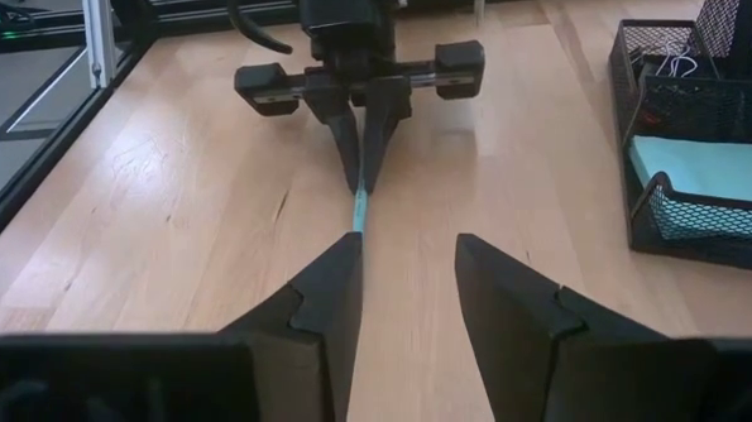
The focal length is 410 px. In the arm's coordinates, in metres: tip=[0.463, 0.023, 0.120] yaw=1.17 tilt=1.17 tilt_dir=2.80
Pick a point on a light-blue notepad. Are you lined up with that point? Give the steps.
Light-blue notepad: at (710, 173)
Going straight down, the gripper lands at: (427, 414)
Gap right in the image ≈ 0.185 m
Gap up in the image ≈ 0.120 m
Image right, in the arm's axes = (cos(yaw), sin(yaw)) = (cos(1.17), sin(1.17)) = (0.390, 0.921)
Image up, in the arm's axes = (-sin(yaw), cos(yaw)) = (-0.921, 0.390)
Move = gap right × image right + gap up × image up = 0.185 × (0.390, 0.921) + 0.120 × (-0.921, 0.390) = (-0.038, 0.217) m
Target = tip + move = (0.463, 0.023) + (-0.038, 0.217) = (0.425, 0.240) m
Length of the move = √((-0.038)² + 0.217²) = 0.220 m
Lined up (within 0.02 m)? 0.220 ≥ 0.02, so no
